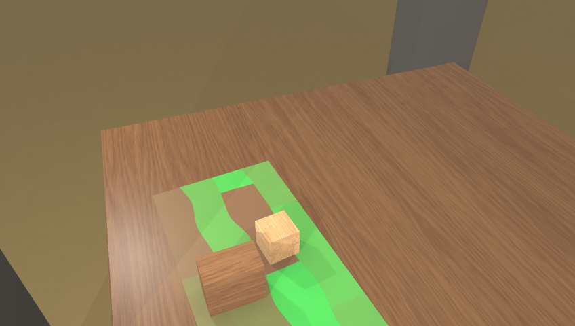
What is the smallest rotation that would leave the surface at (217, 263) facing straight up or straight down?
around 0°

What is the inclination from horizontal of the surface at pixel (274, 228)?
around 0°

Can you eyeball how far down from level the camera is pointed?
around 39°

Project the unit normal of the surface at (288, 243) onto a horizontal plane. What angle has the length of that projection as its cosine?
around 0°

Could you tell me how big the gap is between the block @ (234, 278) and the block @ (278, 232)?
around 0.9 inches

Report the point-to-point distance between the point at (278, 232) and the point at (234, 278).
around 3.9 inches

